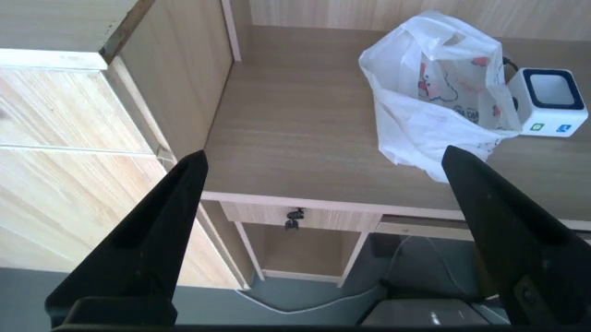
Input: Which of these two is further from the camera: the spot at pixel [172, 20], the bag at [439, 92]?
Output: the bag at [439, 92]
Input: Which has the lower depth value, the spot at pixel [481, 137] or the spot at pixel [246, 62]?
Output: the spot at pixel [481, 137]
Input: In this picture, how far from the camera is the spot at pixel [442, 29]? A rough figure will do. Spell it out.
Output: fifty-four centimetres
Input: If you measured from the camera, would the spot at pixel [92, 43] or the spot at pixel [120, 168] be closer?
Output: the spot at pixel [92, 43]
